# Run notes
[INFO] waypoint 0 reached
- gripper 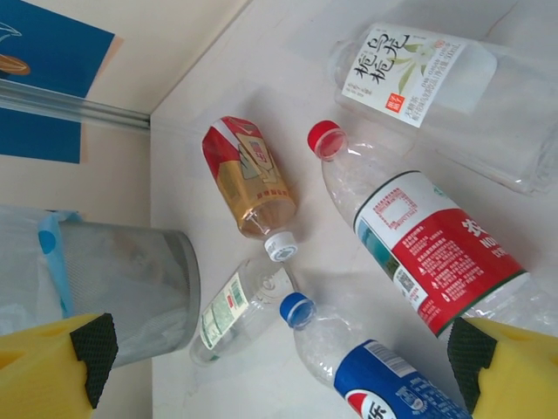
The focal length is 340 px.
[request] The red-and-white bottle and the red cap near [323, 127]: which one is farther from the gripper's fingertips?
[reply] the red cap
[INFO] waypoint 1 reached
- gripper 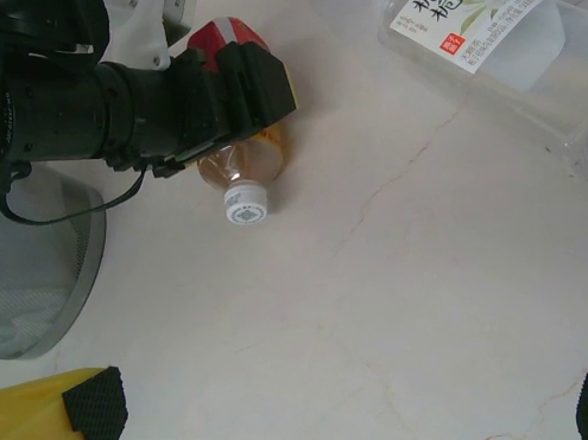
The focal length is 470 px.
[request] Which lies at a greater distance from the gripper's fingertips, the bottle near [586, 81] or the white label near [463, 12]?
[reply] the white label
